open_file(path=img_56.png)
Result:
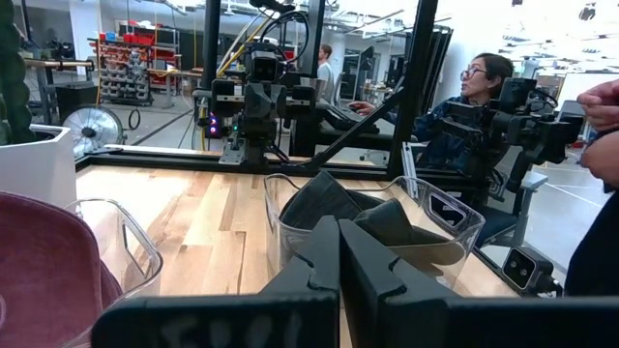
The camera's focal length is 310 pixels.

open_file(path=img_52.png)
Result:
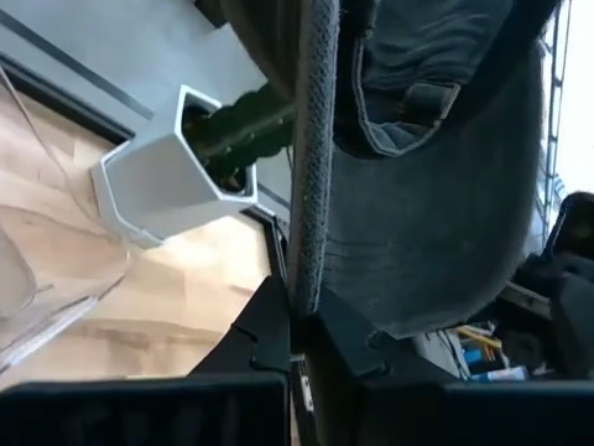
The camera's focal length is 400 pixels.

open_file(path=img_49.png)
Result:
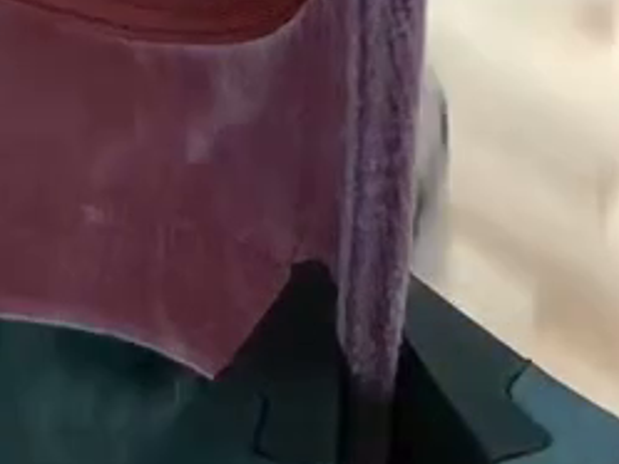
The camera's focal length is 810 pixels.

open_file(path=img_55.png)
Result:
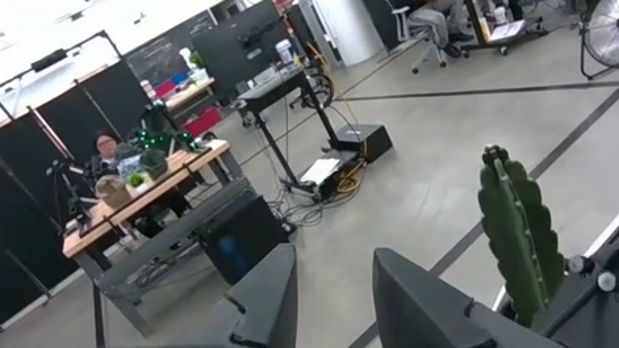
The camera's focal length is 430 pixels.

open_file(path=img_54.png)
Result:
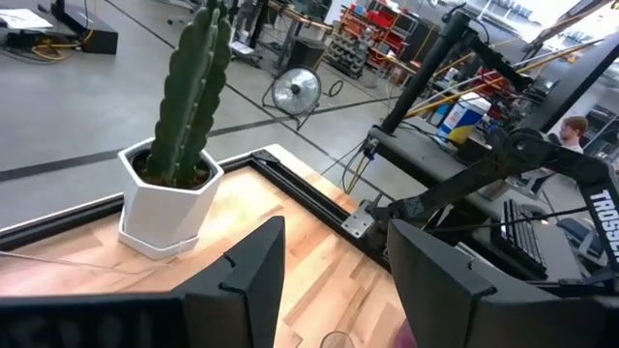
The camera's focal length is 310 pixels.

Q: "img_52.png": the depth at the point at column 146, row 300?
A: ~17.1 inches.
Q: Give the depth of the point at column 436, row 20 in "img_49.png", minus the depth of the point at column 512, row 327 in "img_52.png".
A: 6.3 inches.
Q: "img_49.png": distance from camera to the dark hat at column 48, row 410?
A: ~13.3 inches.
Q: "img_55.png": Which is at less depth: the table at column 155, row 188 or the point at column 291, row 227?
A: The table at column 155, row 188.
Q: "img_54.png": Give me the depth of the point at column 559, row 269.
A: ~32.7 inches.
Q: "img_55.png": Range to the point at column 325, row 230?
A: ~112.1 inches.
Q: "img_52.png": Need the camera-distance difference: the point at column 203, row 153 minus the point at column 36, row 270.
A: ~2.5 inches.
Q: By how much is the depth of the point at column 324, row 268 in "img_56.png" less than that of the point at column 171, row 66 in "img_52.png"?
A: 85.5 inches.
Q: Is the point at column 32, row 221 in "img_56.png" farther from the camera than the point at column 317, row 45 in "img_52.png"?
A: Yes.
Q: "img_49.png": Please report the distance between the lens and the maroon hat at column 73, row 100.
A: ~6.1 inches.
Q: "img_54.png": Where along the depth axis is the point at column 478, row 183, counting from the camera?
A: ~21.0 inches.
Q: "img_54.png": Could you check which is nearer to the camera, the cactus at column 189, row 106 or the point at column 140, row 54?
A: The cactus at column 189, row 106.
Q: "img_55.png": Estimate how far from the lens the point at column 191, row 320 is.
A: ~104.1 inches.
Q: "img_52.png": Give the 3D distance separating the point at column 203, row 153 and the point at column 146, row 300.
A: ~7.0 inches.
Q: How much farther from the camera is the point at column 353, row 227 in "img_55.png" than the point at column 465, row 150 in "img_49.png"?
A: 91.6 inches.
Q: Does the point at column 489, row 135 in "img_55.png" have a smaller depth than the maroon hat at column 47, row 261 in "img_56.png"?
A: No.
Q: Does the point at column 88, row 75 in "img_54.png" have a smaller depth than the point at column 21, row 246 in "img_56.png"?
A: No.
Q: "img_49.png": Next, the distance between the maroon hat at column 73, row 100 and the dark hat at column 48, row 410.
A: ~8.5 inches.
